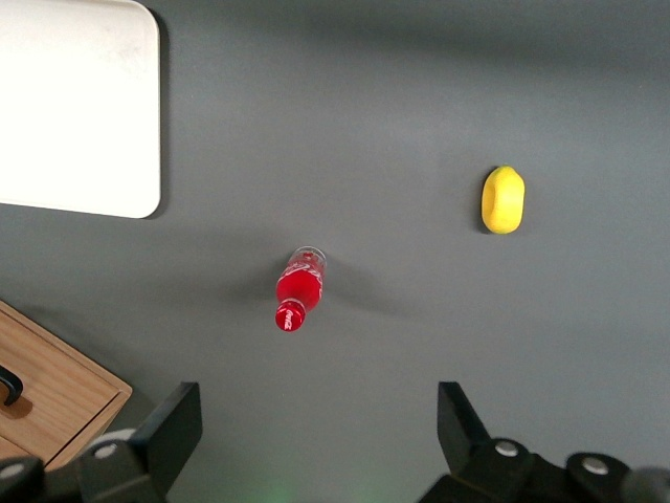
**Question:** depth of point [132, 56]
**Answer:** 50.8 centimetres

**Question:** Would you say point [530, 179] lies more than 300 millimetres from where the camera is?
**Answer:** yes

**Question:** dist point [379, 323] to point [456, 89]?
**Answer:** 33.6 centimetres

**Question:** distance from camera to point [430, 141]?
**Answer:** 52.7 centimetres

